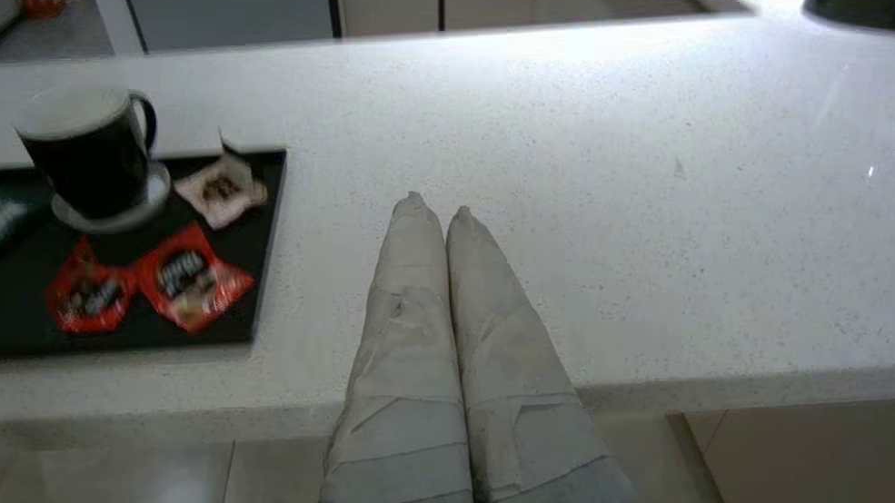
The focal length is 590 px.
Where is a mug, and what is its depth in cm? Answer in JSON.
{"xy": [85, 142], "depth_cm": 44.5}
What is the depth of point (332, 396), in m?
0.36
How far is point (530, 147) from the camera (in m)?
0.55
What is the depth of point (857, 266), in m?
0.42
